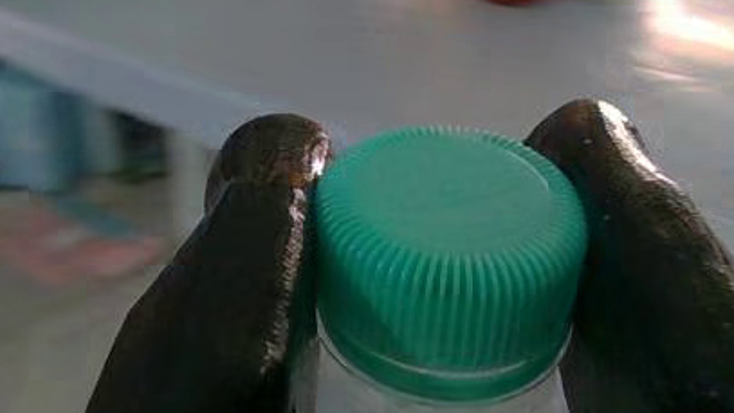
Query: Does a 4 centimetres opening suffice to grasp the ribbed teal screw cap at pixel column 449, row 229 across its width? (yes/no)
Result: Yes
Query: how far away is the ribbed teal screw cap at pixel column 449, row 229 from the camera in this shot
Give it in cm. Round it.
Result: Maybe 7 centimetres.
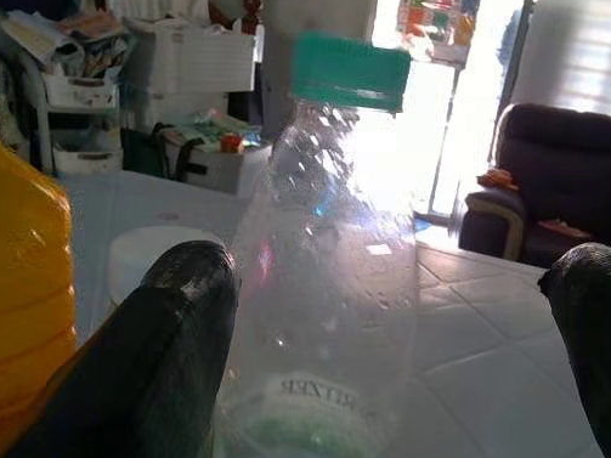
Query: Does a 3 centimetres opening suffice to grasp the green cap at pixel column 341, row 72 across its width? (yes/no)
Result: Yes
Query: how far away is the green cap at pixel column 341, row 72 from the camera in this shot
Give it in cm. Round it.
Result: Maybe 13 centimetres.
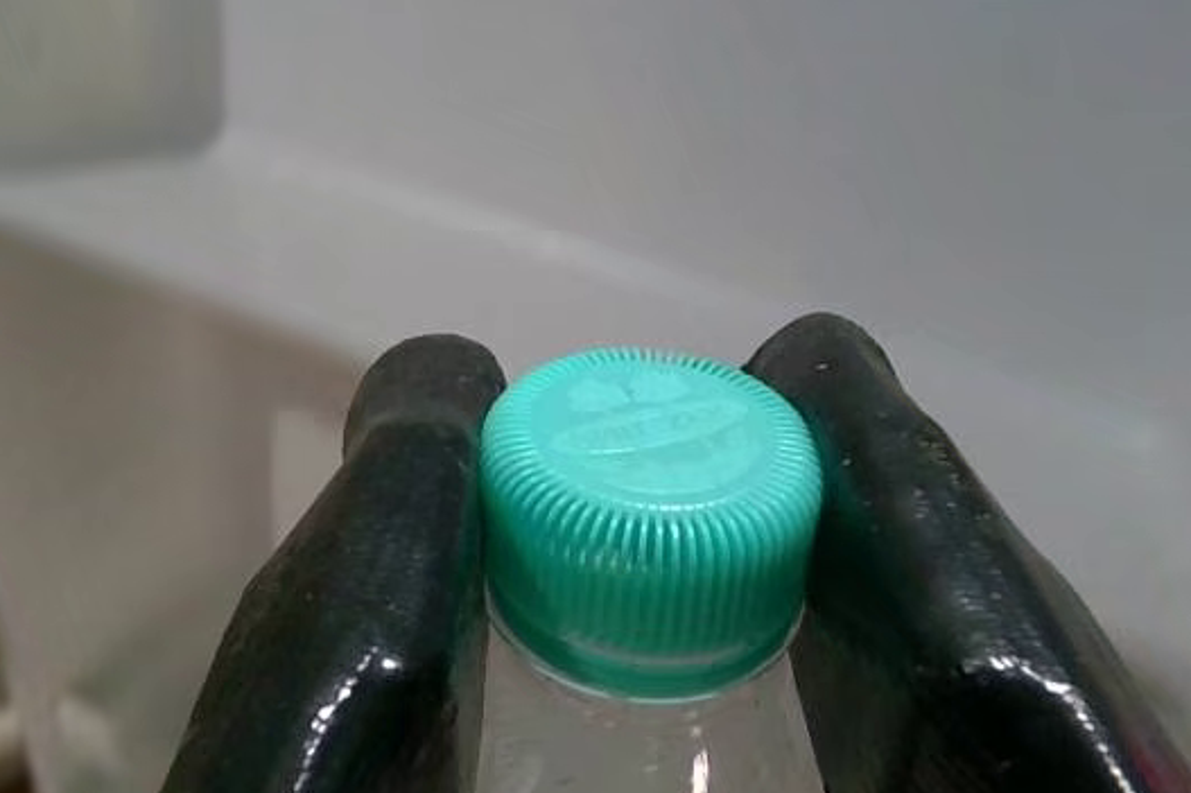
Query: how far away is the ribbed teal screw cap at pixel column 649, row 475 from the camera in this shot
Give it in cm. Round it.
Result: Maybe 7 centimetres.
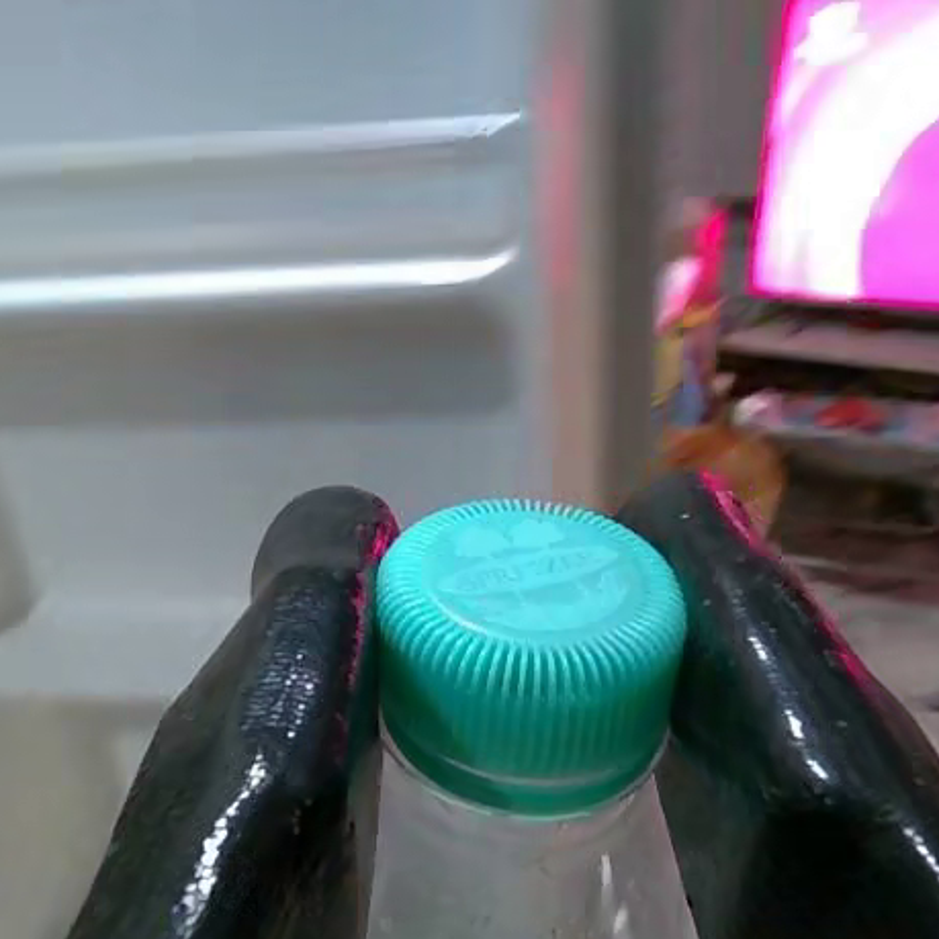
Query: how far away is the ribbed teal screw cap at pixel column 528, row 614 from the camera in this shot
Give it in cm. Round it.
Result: Maybe 7 centimetres.
